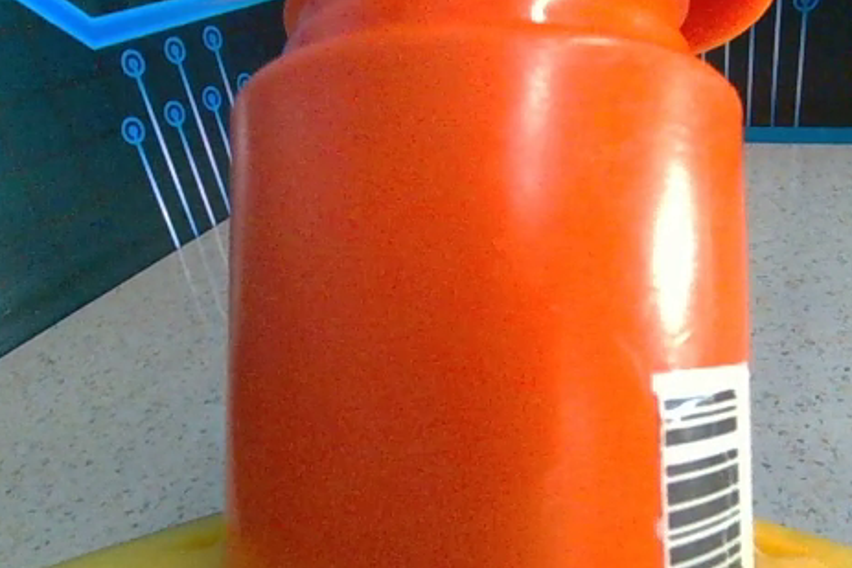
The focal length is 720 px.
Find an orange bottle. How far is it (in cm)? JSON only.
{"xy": [490, 431], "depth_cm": 5.1}
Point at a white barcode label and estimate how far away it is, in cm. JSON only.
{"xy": [703, 399], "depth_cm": 5.6}
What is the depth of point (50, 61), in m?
0.412
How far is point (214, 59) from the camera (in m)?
0.522
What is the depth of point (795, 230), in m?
0.400
